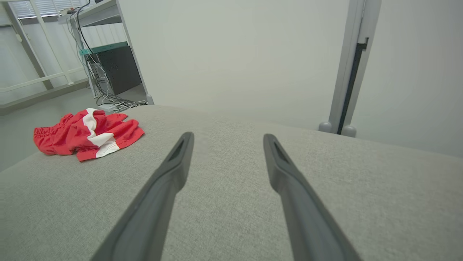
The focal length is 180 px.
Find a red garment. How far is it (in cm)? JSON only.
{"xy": [89, 132], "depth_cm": 35.0}
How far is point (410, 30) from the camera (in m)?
0.389
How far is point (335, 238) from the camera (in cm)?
5.5
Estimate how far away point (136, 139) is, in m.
0.367
